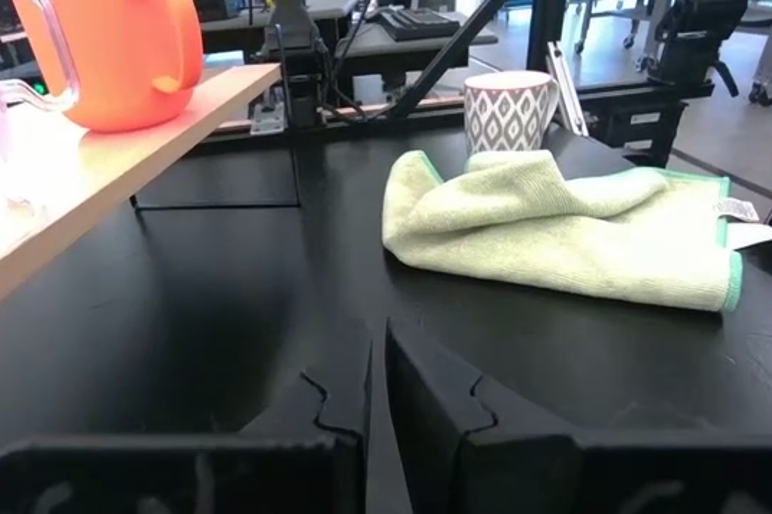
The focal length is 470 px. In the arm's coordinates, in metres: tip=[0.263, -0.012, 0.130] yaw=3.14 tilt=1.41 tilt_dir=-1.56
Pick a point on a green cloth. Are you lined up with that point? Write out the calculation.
Green cloth: pixel (562, 225)
Where the gripper would land if lowered straight down: below the picture
Gap right in the picture ≈ 0.159 m
Gap up in the picture ≈ 0.241 m
Picture right, in the arm's axes = (cos(yaw), sin(yaw)) = (cos(3.14), sin(3.14)) = (-1.000, 0.002)
Picture up, in the arm's axes = (-sin(yaw), cos(yaw)) = (-0.002, -1.000)
Move = gap right * picture right + gap up * picture up = 0.159 * (-1.000, 0.002) + 0.241 * (-0.002, -1.000) = (-0.159, -0.241) m
Goal = tip + move = (0.263, -0.012) + (-0.159, -0.241) = (0.104, -0.253) m
Length of the move = sqrt((-0.159)^2 + (-0.241)^2) = 0.289 m
Lined up (within 0.02 m)? 0.289 >= 0.02, so no
